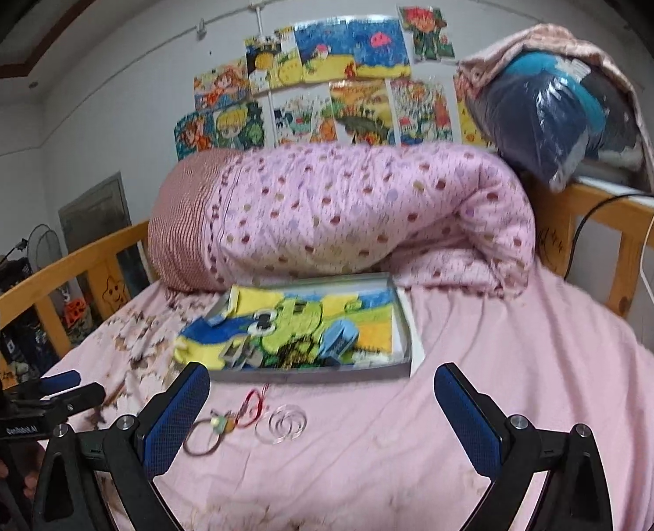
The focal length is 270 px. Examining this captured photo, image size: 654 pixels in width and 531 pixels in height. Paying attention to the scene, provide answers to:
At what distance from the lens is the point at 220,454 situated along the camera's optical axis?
225mm

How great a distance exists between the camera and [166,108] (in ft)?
3.53

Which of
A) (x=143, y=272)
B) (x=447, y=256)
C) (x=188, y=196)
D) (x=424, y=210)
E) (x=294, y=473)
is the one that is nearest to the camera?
(x=294, y=473)

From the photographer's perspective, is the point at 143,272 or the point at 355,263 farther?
the point at 143,272

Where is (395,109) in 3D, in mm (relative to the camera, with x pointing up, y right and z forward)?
(706, 309, 1040)

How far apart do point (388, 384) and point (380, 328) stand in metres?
0.12

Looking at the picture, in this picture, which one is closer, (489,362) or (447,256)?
(489,362)

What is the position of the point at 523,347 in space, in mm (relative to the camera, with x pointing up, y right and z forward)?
(-103, 264, 278)

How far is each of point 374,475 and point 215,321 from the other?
0.39m

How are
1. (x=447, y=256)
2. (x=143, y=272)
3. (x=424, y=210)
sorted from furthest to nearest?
(x=143, y=272) → (x=447, y=256) → (x=424, y=210)

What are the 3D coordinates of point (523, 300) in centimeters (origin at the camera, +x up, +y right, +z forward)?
(-5.2, 33.6, 36.9)

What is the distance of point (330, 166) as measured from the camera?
55.6 cm

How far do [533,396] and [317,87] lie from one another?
4.201 feet

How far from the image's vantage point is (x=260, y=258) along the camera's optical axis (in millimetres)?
526

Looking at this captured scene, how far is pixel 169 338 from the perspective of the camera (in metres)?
0.46

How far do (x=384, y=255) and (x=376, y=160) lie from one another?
0.20 m

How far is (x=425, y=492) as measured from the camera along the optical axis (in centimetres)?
15.8

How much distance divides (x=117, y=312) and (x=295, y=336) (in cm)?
47.4

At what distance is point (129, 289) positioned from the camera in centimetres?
147.3

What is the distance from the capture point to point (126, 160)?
3.869 feet

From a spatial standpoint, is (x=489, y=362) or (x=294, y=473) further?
(x=489, y=362)

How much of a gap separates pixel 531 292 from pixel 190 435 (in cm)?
57.1

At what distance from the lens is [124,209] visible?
4.215 ft
